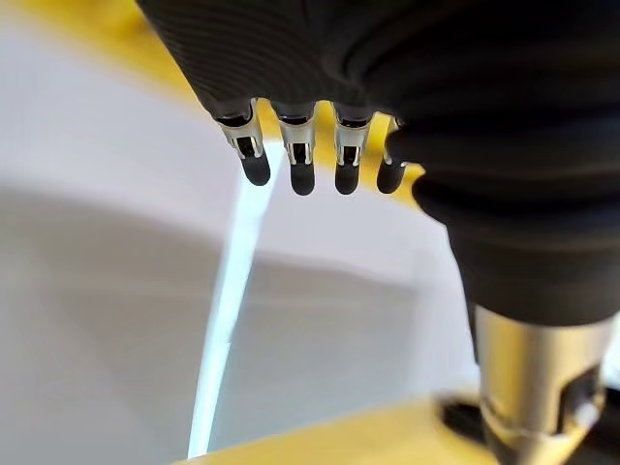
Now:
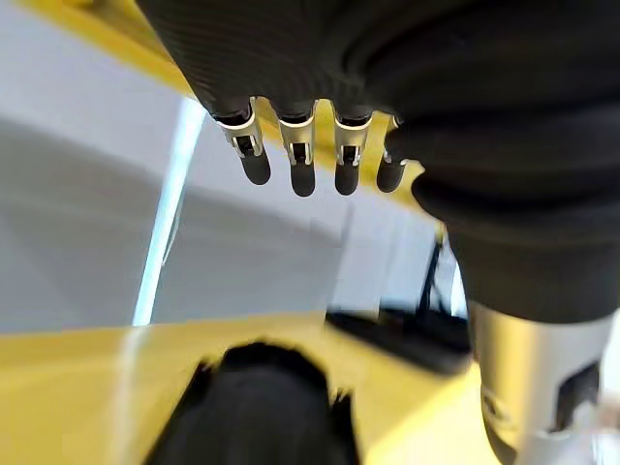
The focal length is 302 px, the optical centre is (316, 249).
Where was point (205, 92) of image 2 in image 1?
on the gripper
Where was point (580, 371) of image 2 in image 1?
on the gripper
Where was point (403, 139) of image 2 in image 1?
on the gripper
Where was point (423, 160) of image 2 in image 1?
on the gripper
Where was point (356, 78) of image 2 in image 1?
on the gripper
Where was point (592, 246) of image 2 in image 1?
on the gripper
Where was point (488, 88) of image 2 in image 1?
on the gripper
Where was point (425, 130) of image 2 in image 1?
on the gripper
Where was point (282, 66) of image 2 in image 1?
on the gripper
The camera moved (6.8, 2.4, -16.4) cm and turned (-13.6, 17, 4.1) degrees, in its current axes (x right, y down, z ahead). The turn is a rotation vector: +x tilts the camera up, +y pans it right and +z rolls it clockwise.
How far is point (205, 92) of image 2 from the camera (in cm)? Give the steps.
Match in image 1: it moves with the camera, so can't triangulate
Depth ≈ 9.3 cm
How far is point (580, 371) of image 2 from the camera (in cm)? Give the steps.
Match in image 1: it moves with the camera, so can't triangulate
Depth ≈ 7.8 cm
